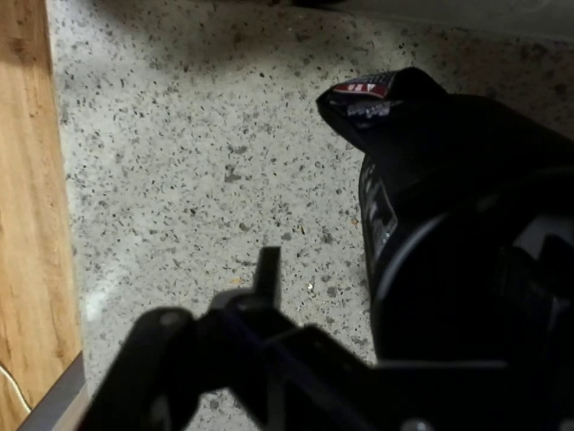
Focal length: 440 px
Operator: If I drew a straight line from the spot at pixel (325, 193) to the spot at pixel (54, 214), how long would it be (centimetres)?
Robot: Approximately 138.2 centimetres
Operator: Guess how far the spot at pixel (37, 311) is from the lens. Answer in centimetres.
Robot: Approximately 163.9 centimetres
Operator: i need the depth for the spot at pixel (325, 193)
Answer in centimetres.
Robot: Approximately 30.9 centimetres
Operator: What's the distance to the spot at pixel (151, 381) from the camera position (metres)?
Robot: Approximately 0.089 metres
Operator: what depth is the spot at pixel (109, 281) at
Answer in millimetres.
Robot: Approximately 358 millimetres
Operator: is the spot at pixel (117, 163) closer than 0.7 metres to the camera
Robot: Yes
